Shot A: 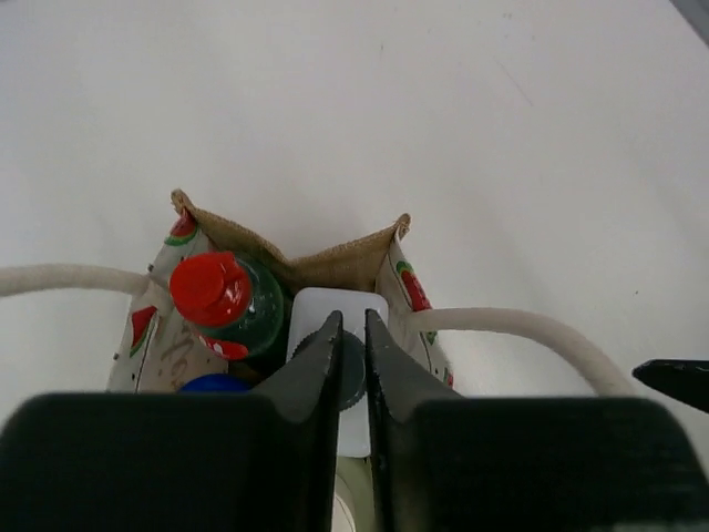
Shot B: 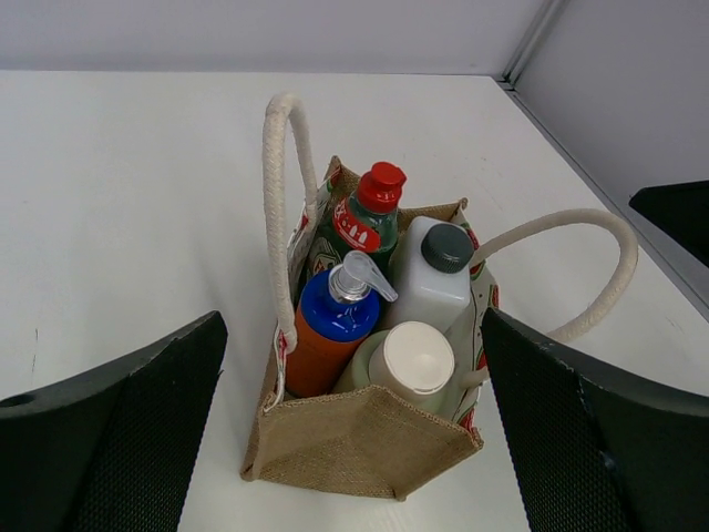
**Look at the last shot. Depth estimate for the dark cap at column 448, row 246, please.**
The camera sees the dark cap at column 448, row 246 at a depth of 29.8 cm.

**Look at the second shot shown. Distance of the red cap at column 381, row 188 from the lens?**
From the lens, the red cap at column 381, row 188 is about 28.2 cm away.

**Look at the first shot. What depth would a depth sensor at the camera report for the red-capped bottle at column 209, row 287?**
The camera's distance to the red-capped bottle at column 209, row 287 comes out to 16.0 cm.

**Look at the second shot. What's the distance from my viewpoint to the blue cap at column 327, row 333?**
From the lens, the blue cap at column 327, row 333 is about 28.8 cm away.

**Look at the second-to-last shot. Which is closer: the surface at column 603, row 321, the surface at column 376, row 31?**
Comparing the surface at column 603, row 321 with the surface at column 376, row 31, the nearer to the camera is the surface at column 603, row 321.

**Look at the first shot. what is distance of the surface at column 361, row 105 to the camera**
The estimated depth of the surface at column 361, row 105 from the camera is 40.3 cm.

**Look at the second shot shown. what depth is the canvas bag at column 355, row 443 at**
From where the picture was taken, the canvas bag at column 355, row 443 is about 30.0 cm away.

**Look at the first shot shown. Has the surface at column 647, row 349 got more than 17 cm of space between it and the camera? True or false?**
true

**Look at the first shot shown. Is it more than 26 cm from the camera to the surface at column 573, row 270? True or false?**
true

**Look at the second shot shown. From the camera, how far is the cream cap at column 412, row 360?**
The camera sees the cream cap at column 412, row 360 at a depth of 26.7 cm.

